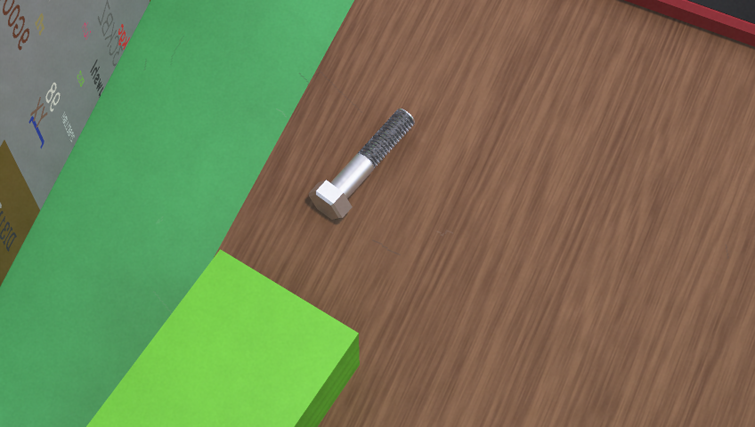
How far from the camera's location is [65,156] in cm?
34.9

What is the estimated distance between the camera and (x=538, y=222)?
13.55 inches

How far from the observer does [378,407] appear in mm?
324

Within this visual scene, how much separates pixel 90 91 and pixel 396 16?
8.3 centimetres

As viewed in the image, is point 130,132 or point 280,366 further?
point 130,132

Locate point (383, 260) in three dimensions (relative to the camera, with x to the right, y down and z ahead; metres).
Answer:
(0.001, 0.011, 0.340)

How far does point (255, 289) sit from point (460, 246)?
5.6 cm

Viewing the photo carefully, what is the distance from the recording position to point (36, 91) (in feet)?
1.049

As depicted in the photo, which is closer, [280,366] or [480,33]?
[280,366]

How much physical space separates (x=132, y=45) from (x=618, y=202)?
0.133 meters

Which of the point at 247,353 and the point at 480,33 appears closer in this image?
the point at 247,353

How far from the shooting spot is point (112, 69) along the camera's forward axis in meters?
0.361

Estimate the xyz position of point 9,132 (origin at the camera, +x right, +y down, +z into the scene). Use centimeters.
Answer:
(-8.3, -1.8, 31.3)

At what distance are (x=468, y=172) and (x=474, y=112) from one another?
0.017 metres

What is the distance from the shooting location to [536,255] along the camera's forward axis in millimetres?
340

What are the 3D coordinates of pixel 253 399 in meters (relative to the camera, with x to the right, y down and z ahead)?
(-0.027, 0.040, 0.302)

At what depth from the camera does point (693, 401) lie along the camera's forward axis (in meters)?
0.325

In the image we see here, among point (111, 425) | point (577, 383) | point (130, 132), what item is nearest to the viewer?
point (111, 425)

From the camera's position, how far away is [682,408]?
12.75 inches

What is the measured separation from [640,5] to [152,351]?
16.0 cm

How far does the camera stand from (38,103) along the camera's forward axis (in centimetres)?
32.3

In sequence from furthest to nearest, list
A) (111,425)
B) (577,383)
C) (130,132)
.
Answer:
1. (130,132)
2. (577,383)
3. (111,425)

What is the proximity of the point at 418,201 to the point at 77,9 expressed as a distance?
0.095 meters
